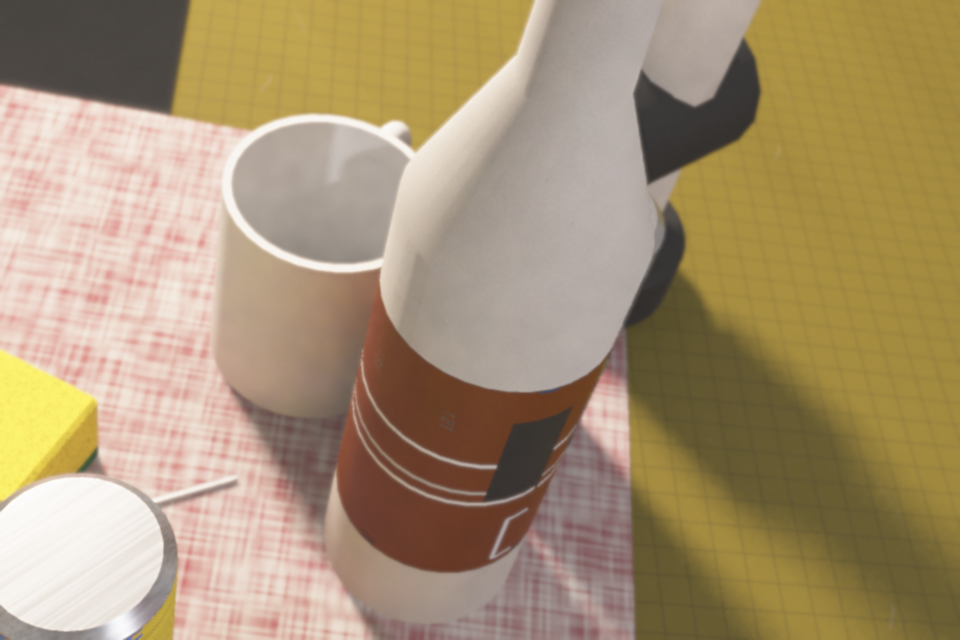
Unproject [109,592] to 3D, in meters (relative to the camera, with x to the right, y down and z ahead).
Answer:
(-0.095, 0.070, 0.343)

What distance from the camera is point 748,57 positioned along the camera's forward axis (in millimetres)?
547

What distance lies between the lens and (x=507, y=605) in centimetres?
51.6

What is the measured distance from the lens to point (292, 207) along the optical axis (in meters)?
0.564

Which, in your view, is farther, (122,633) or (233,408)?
(233,408)

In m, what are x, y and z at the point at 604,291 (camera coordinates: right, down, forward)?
(0.034, -0.008, 0.368)

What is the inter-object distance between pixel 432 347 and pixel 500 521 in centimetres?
9.3

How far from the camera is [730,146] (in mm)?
719

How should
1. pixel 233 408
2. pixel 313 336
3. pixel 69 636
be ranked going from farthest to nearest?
pixel 233 408
pixel 313 336
pixel 69 636

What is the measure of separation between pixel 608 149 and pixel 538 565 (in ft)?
0.762

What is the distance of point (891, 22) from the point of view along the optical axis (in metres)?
0.826

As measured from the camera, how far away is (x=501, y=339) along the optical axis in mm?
372

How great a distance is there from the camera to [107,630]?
33.8cm

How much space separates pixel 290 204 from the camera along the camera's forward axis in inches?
22.14

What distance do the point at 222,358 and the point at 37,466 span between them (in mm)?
99

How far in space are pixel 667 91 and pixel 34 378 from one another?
264mm

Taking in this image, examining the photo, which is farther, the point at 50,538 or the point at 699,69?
the point at 699,69
